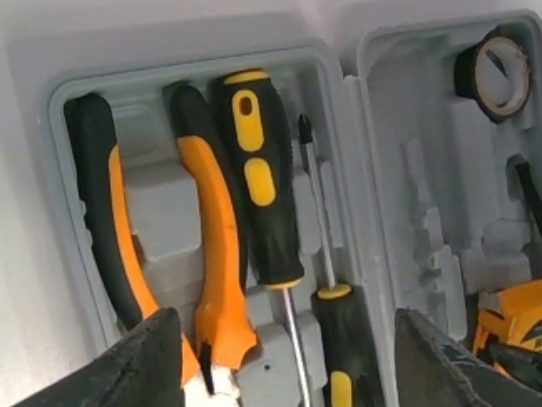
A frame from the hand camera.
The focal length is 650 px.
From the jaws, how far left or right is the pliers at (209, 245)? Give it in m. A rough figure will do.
It's 0.03 meters left.
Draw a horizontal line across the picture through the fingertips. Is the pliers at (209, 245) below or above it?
The pliers at (209, 245) appears above the fingertips in the picture.
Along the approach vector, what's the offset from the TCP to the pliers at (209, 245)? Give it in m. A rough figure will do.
0.07 meters ahead.
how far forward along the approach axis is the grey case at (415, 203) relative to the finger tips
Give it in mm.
Close to 131 millimeters.
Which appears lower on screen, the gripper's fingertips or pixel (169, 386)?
In the frame, pixel (169, 386) appears lower than the gripper's fingertips.
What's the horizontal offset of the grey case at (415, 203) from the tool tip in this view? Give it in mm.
That's 60 millimeters right.
